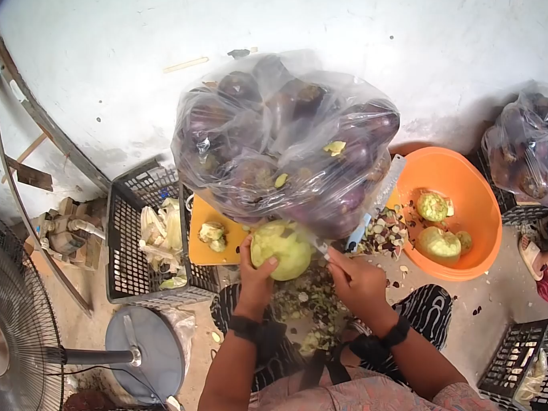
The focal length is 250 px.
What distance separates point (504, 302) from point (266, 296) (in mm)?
1018

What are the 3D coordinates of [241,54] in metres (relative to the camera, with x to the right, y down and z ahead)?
(-0.102, -0.411, 0.576)

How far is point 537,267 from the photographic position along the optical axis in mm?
601

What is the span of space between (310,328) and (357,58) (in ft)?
2.856

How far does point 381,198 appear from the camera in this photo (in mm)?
607

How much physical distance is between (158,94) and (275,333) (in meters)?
0.723

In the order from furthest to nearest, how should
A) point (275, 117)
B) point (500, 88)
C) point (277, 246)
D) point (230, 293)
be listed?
point (500, 88) > point (275, 117) > point (230, 293) > point (277, 246)

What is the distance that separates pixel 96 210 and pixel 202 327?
2.830ft

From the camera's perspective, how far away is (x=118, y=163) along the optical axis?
35.67 inches

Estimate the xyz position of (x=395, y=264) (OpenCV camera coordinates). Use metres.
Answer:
(0.445, 0.218, 0.809)

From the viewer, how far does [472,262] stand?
0.659 metres

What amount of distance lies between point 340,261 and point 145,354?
0.832m

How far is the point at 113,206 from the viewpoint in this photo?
77.1 cm

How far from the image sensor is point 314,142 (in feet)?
1.374

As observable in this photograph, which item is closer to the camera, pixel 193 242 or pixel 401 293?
pixel 193 242

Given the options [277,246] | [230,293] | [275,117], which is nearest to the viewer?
[277,246]

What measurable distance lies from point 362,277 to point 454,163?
0.801 metres

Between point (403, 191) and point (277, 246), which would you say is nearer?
point (277, 246)

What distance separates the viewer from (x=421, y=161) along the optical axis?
0.860 m

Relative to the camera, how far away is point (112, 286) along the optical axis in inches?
25.10

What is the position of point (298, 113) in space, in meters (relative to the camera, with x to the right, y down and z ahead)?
(0.053, -0.220, 0.554)

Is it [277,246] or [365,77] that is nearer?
[277,246]

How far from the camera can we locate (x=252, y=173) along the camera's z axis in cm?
41.8
